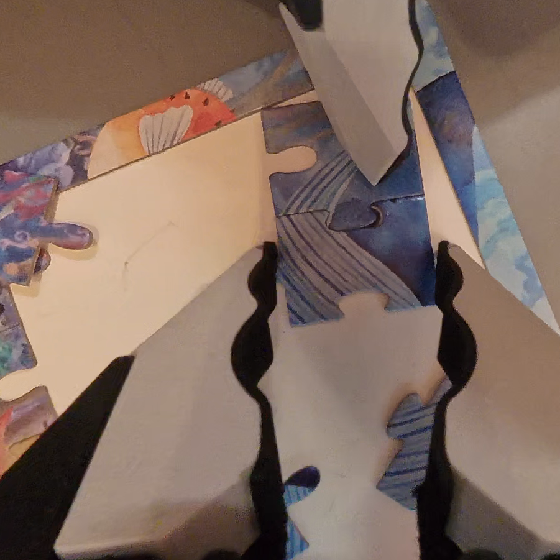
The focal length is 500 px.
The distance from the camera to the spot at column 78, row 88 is 17.4 cm.
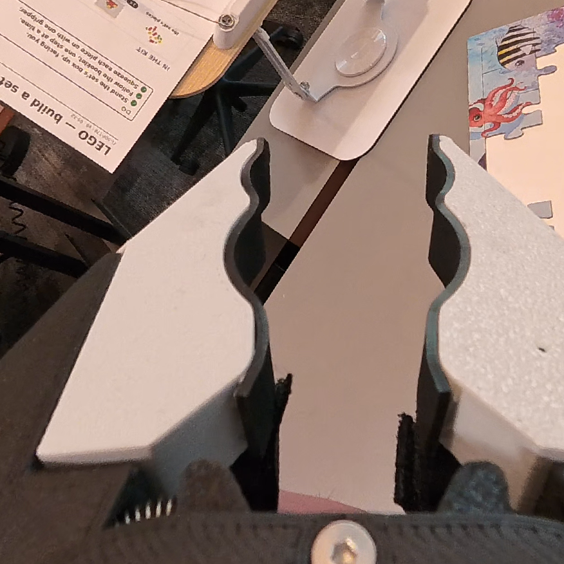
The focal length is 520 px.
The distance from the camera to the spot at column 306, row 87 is 53.1 cm.
